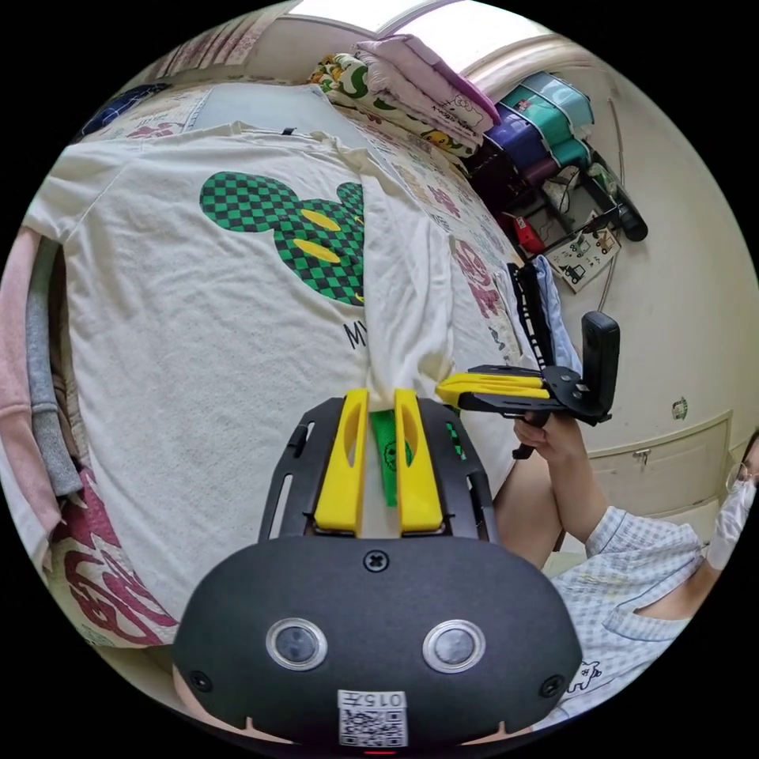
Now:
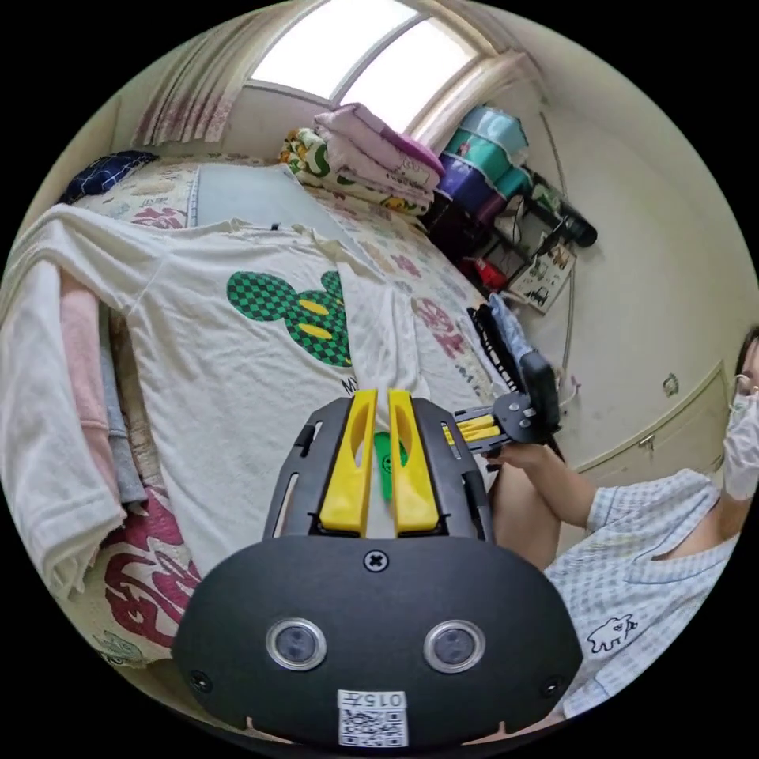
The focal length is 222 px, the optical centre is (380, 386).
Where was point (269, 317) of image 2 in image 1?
[252, 227]
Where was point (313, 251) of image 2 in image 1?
[332, 159]
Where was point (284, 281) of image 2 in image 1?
[285, 185]
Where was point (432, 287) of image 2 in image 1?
[471, 231]
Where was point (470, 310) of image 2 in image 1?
[511, 266]
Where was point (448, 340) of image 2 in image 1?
[483, 294]
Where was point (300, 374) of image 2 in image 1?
[283, 310]
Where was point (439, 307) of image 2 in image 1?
[477, 254]
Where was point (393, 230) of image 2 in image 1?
[432, 163]
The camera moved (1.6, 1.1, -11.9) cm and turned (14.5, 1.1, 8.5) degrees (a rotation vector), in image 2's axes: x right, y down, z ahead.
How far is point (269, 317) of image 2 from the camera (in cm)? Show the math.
In image 1: (252, 227)
Lens distortion: too large to triangulate
Depth ~ 35.2 cm
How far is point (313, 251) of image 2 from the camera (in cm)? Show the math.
In image 1: (332, 159)
Lens distortion: too large to triangulate
Depth ~ 52.8 cm
